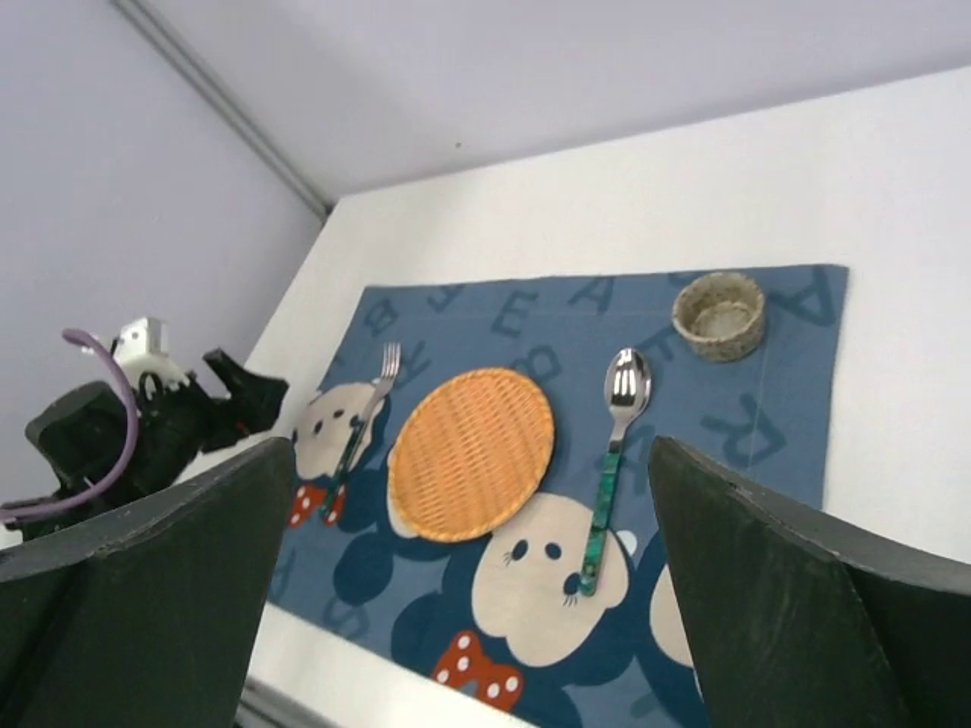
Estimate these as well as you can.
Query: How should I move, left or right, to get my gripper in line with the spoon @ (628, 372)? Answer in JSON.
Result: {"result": "right"}
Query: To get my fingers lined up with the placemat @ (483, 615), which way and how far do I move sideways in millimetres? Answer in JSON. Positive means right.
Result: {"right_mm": 2}
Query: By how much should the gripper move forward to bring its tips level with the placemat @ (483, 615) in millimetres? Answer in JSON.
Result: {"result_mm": 77}
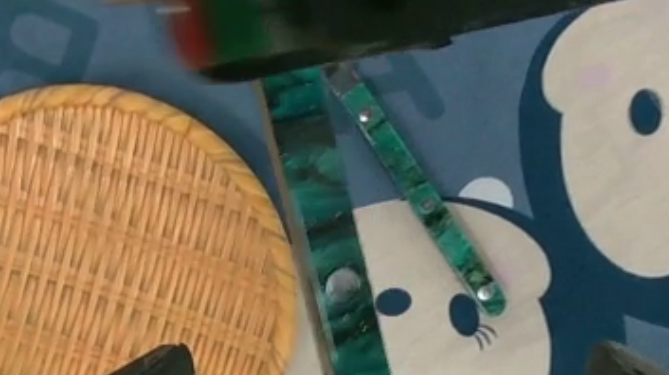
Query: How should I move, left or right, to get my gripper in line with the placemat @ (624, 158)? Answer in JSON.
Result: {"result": "right"}
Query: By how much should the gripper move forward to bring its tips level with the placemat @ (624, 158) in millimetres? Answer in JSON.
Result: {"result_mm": 160}
